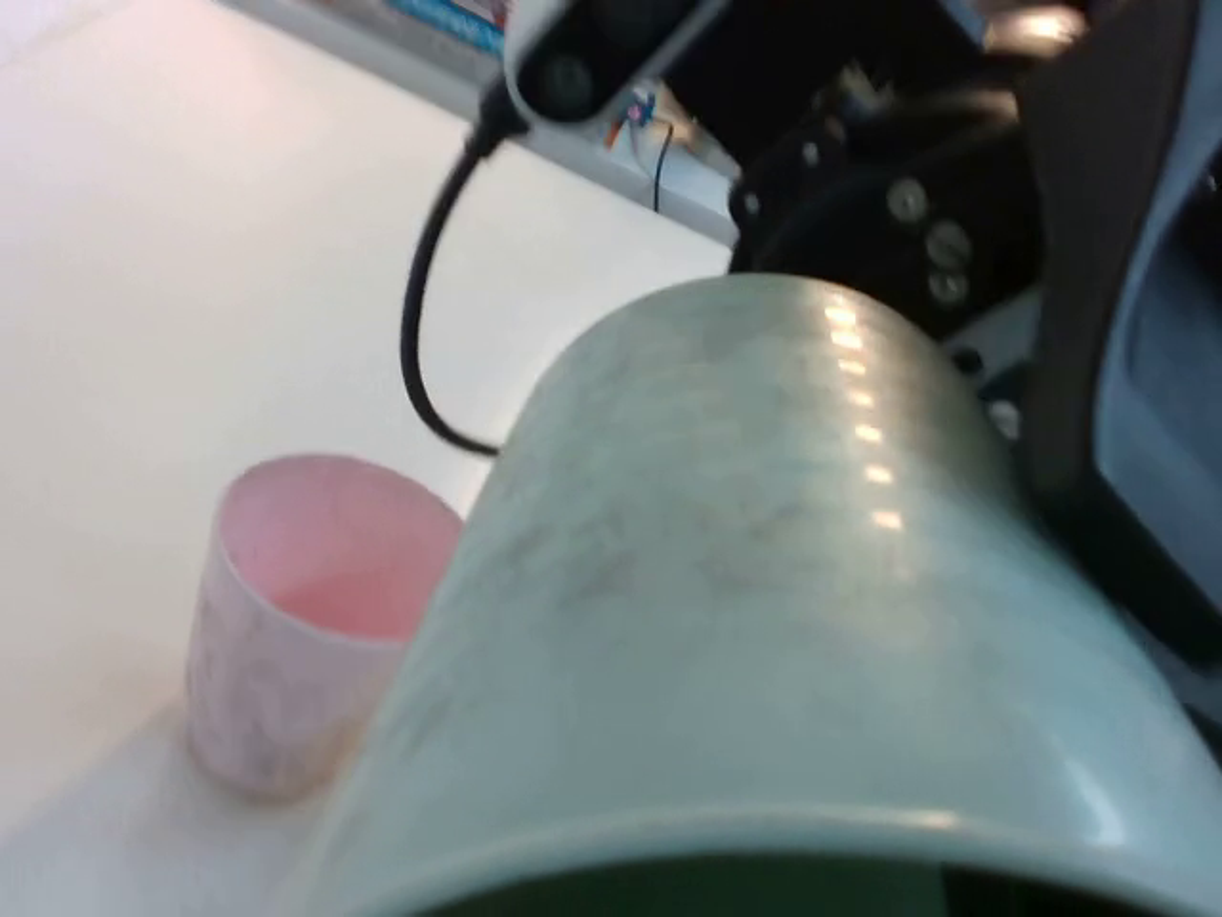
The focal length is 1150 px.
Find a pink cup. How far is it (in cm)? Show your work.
Pixel: (333, 549)
Endpoints: (217, 775), (367, 465)
Span in the image = sqrt((367 - 217)^2 + (775 - 465)^2) = 344 px
Real span ≈ 10.9 cm
Distance from the camera = focal length * real span / span in the image = 1150 * 10.9 / 344 = 36.4 cm
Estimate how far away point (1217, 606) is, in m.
0.10
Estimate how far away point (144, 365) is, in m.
0.53
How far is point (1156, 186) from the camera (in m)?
0.11
